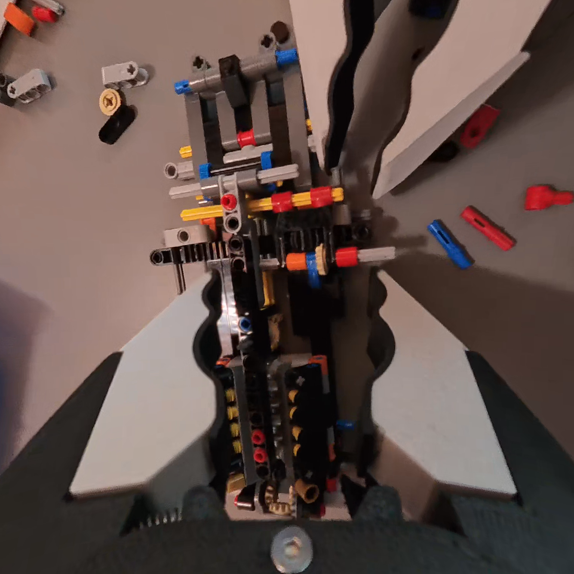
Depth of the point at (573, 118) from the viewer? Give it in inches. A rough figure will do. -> The depth is 5 inches.
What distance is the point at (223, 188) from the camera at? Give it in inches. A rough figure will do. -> About 6 inches.
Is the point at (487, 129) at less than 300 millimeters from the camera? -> yes
